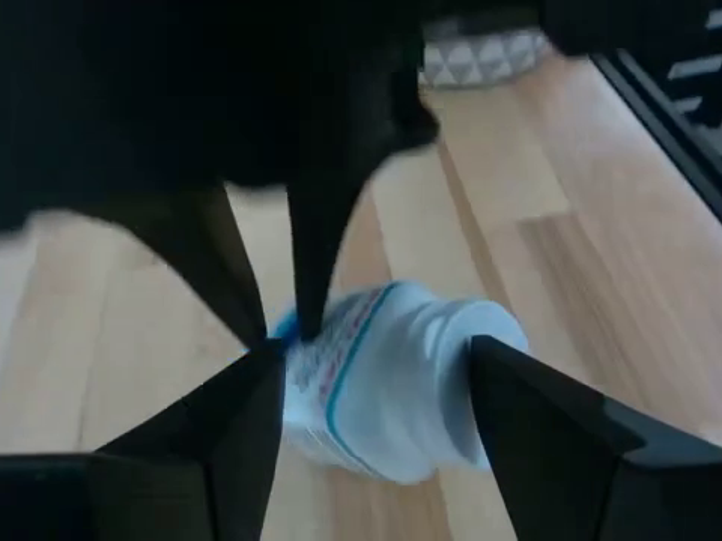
Q1. In the eye-in-hand camera, how far vertically is the bottle located at (385, 374) from the gripper's approach line?
A1. Down 0.7 cm.

Q2. How far forward is the bottle located at (385, 374), measured from the fingertips along where the gripper points?
A2. 0.6 cm.

Q3. distance left right from fingers to the bottle located at (385, 374)?
A3. Right 0.4 cm.

